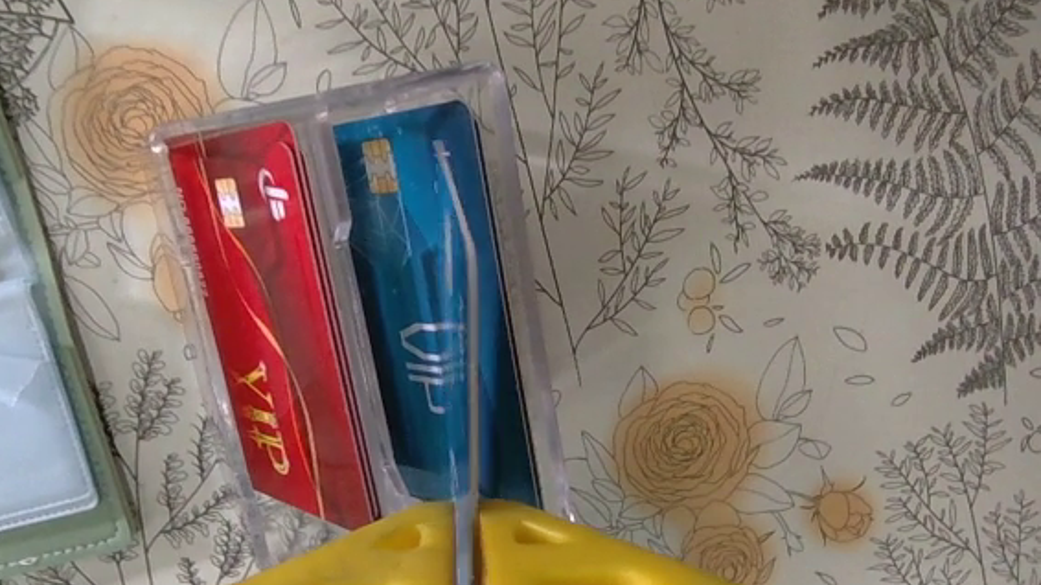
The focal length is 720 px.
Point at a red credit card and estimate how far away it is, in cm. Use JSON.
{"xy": [241, 181], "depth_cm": 15.2}
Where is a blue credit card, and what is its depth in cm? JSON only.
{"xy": [409, 249], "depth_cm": 14.6}
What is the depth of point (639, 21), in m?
0.19
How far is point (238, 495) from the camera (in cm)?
19.9
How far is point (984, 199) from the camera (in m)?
0.20
